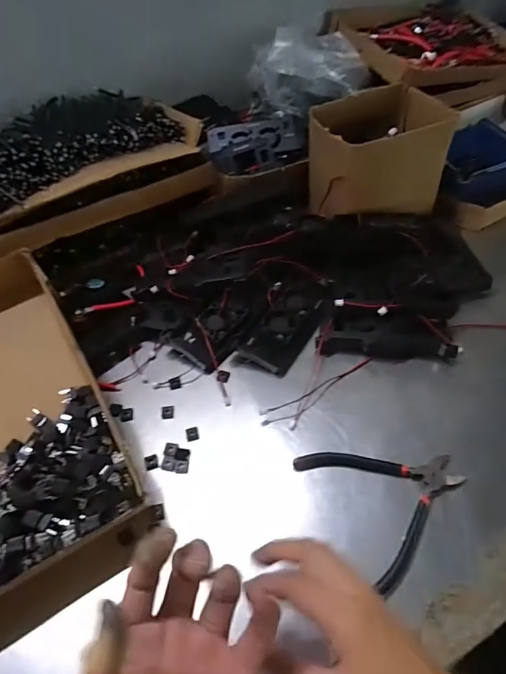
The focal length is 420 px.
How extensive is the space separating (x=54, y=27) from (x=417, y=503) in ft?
5.006

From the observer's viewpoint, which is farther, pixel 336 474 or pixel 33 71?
pixel 33 71

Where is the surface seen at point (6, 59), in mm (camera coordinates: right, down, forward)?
(-719, -810, 1220)

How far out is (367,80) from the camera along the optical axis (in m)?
0.656

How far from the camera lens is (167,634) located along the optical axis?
23.8cm

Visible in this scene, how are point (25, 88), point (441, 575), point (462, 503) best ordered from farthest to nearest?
point (25, 88), point (462, 503), point (441, 575)

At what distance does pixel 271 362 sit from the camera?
0.490 meters

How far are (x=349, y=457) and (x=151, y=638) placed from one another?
0.772 feet

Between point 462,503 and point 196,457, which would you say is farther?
point 196,457

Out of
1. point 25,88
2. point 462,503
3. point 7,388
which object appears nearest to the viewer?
point 462,503

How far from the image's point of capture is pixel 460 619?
318 millimetres

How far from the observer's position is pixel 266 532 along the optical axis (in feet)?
1.237

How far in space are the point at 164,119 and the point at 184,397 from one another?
38.1 cm

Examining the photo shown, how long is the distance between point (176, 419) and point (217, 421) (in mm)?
45

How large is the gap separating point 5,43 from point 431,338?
4.574ft

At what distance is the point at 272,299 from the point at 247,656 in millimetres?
366

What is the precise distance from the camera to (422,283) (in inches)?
18.79

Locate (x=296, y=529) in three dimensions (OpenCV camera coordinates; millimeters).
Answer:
(39, 173, 377)

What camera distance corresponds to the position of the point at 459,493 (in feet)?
1.239

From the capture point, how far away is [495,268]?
0.761 m

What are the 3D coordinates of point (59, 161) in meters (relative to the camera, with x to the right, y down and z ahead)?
(-0.244, -0.220, 0.526)

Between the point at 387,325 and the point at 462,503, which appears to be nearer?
the point at 462,503

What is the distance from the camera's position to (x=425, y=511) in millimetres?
366
